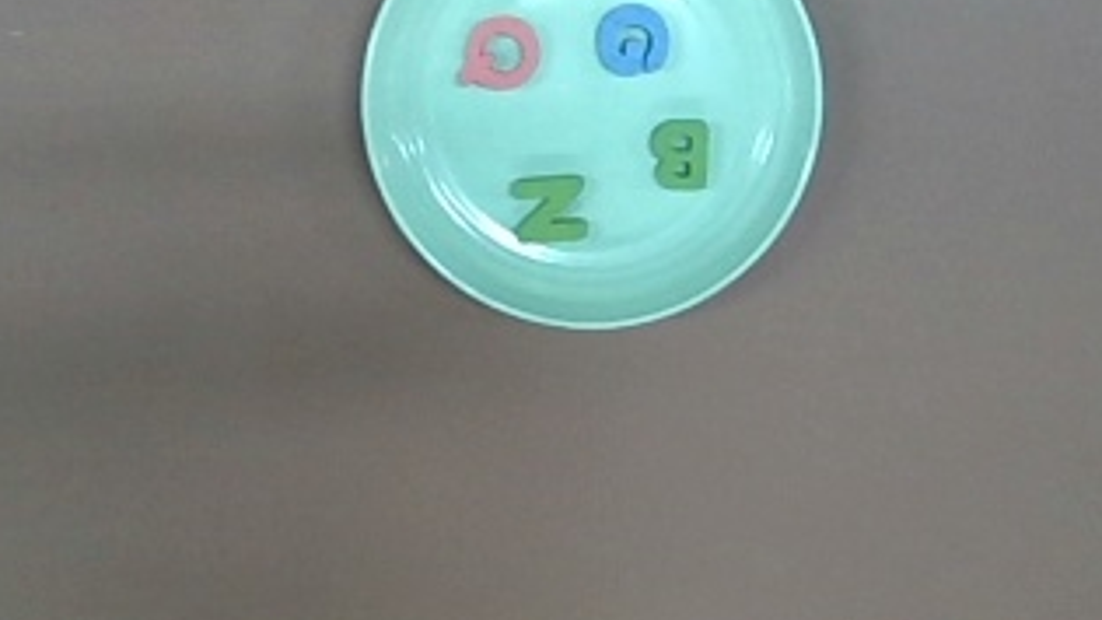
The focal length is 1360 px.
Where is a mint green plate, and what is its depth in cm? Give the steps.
Location: (596, 78)
Opposite edges: (362, 99), (820, 99)
Size in pixels = 820 − 362 = 458 px
Actual size ≈ 19.8 cm
Distance = focal length × actual size / size in pixels = 1360 × 19.8 / 458 = 58.8 cm
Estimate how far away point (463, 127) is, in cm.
60.9
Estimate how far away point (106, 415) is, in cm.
63.7
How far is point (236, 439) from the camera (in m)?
0.637
